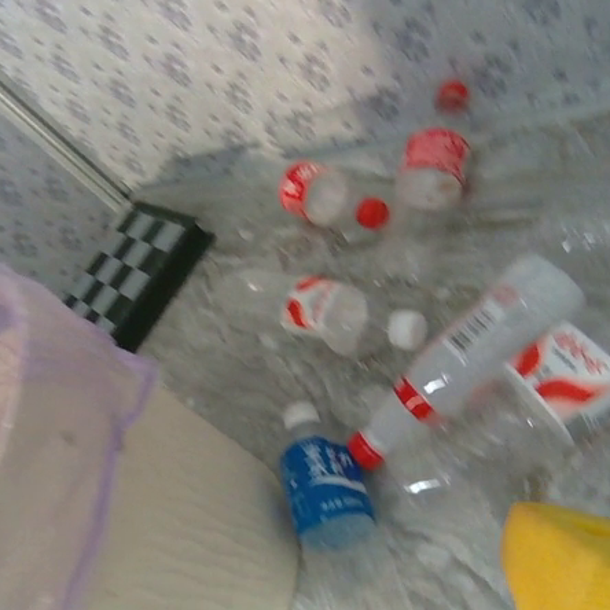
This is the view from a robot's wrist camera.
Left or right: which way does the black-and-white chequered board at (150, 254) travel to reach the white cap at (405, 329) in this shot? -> right
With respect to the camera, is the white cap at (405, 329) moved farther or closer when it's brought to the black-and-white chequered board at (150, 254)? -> farther
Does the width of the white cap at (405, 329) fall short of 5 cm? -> Yes
